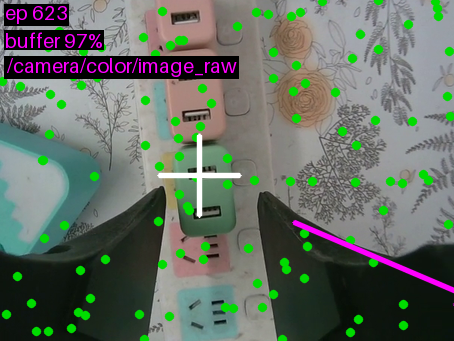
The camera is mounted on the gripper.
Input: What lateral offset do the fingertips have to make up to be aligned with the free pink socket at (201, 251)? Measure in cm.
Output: left: 0.7cm
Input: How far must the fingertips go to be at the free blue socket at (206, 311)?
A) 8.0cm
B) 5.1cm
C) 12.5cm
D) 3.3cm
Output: A
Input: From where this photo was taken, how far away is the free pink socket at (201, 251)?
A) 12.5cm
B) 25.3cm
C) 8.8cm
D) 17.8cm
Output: D
